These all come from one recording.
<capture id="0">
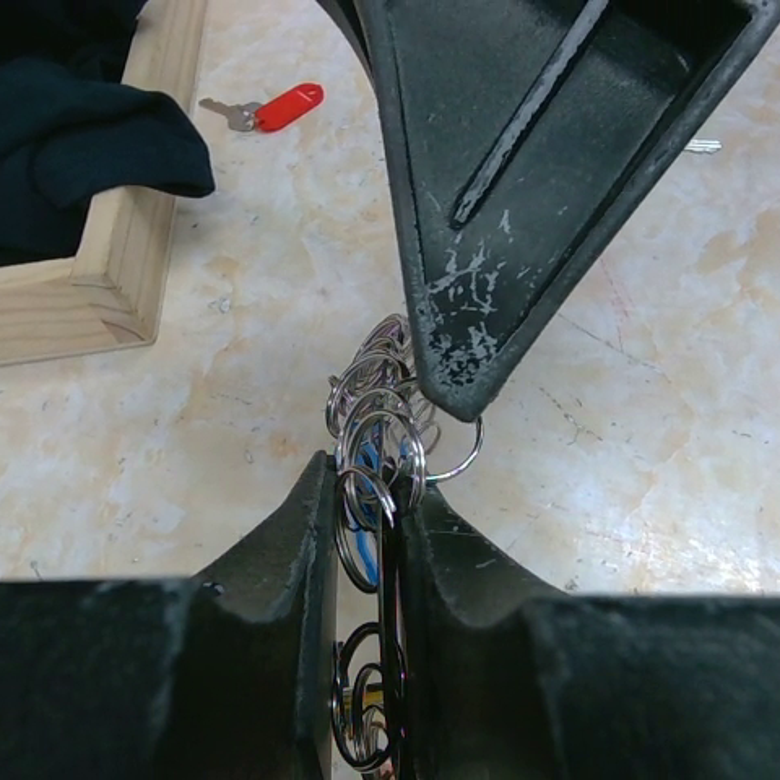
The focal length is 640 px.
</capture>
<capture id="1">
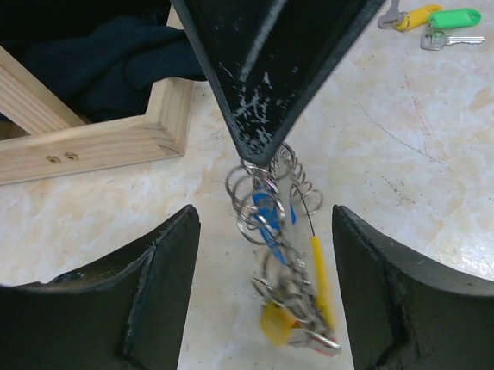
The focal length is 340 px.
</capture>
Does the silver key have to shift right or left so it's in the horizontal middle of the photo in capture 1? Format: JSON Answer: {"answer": "left"}
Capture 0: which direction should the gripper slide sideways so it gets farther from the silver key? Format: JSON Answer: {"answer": "right"}
